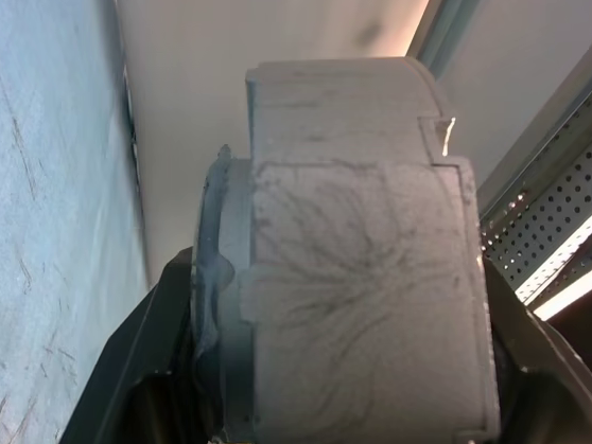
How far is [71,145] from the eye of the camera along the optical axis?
11.94 inches

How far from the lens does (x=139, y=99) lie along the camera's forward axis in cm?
50.8

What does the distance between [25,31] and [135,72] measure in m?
0.277

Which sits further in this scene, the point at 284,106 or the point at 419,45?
the point at 419,45

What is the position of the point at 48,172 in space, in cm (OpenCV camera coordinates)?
(-15.6, -3.1, 25.4)

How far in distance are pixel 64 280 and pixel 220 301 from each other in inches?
10.37

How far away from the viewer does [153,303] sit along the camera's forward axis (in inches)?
2.80

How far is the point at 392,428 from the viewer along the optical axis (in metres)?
0.059

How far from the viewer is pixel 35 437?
225 mm

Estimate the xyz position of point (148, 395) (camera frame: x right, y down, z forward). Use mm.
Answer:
(-22, 25, 60)

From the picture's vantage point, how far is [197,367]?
0.065 metres

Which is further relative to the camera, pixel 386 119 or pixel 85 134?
pixel 85 134

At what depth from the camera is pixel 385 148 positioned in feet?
0.219

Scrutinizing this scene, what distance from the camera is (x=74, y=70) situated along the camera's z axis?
0.311 metres

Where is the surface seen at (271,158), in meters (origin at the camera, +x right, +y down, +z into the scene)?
(-0.004, -0.010, 0.065)

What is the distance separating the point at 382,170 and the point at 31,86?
0.793 ft

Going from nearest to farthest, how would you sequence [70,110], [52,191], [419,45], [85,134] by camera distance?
1. [52,191]
2. [70,110]
3. [85,134]
4. [419,45]

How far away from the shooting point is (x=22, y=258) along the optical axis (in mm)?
215

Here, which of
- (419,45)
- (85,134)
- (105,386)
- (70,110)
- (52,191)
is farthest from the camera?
(419,45)

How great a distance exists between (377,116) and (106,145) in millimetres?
399

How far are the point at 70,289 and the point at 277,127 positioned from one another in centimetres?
28.8
